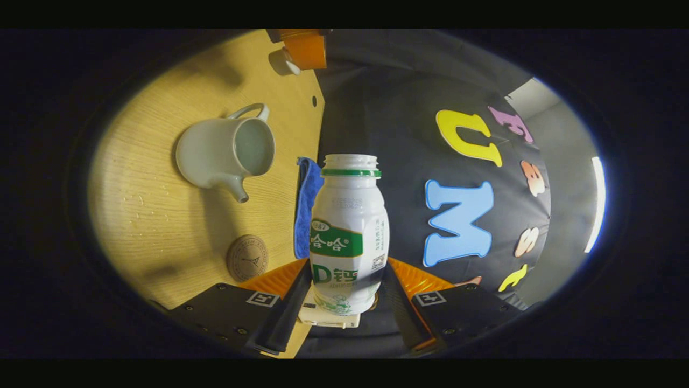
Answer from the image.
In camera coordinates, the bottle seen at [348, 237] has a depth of 10.2 centimeters.
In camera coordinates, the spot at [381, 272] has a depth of 12.5 centimeters.
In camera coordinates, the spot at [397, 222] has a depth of 48.7 centimeters.
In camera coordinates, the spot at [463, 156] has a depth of 48.5 centimeters.
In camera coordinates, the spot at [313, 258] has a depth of 11.7 centimeters.
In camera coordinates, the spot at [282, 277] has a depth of 10.8 centimeters.
